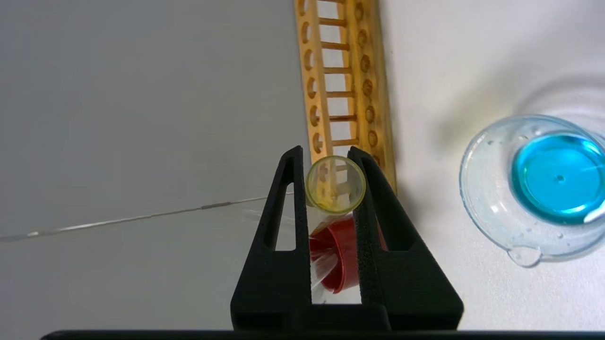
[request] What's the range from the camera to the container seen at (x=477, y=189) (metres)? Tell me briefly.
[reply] Maybe 0.254 metres.
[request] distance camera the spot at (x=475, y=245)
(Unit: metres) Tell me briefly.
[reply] Close to 0.269 metres.
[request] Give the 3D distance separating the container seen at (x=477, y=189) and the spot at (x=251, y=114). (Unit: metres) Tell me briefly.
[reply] Best guess: 0.361 metres.
